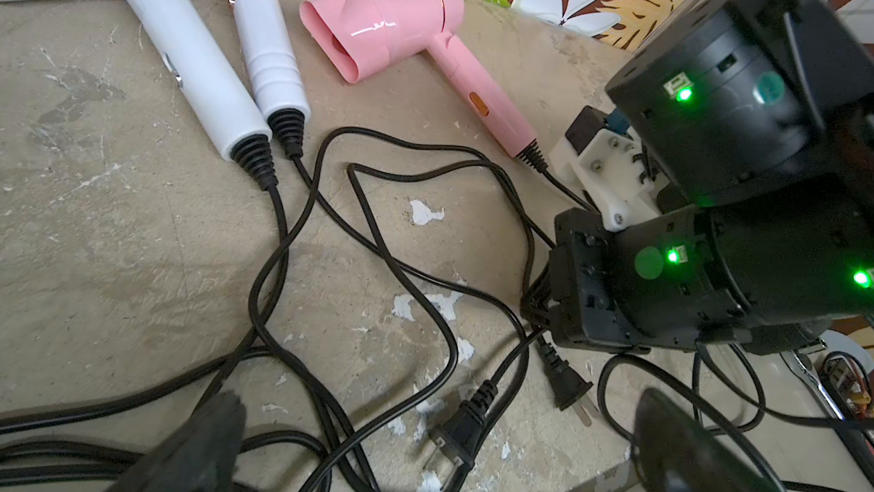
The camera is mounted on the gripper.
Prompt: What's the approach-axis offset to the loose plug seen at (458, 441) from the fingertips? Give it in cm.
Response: approximately 7.4 centimeters

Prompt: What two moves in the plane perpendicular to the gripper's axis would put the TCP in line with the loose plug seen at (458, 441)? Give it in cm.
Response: 0.8 centimeters to the right, 12.6 centimeters down

